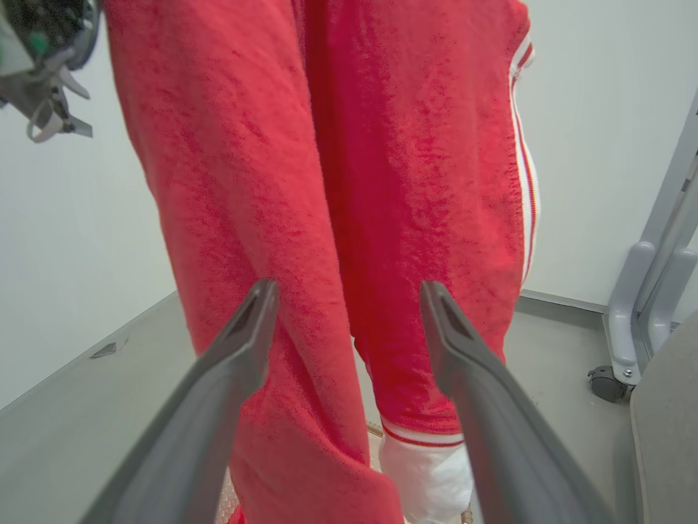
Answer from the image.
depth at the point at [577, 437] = 0.591 m
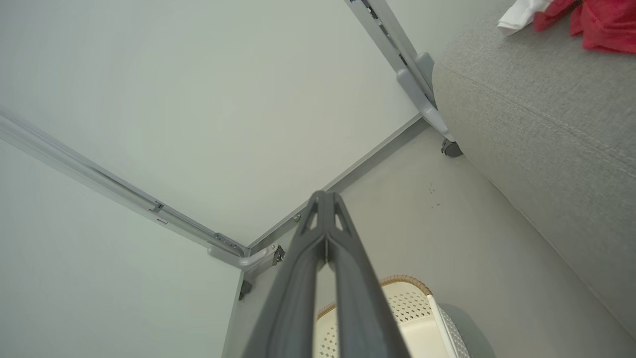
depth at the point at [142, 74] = 0.696 m
